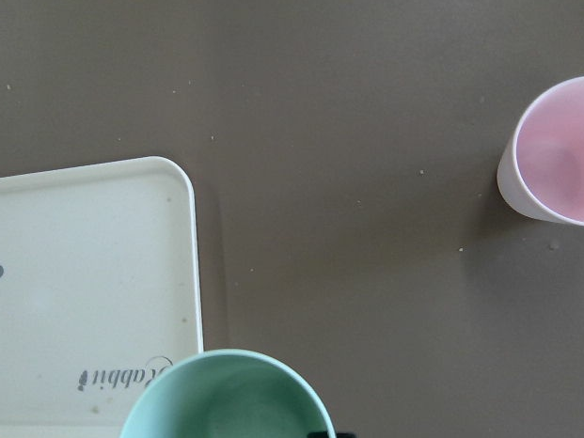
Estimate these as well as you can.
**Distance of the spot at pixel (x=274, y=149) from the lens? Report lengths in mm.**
339 mm

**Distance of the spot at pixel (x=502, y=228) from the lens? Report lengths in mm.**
297 mm

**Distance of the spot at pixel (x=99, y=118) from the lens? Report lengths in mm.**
377 mm

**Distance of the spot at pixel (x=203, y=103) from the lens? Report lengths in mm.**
355 mm

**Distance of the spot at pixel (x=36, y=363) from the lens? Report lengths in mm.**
370 mm

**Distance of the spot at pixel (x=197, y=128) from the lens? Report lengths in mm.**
355 mm

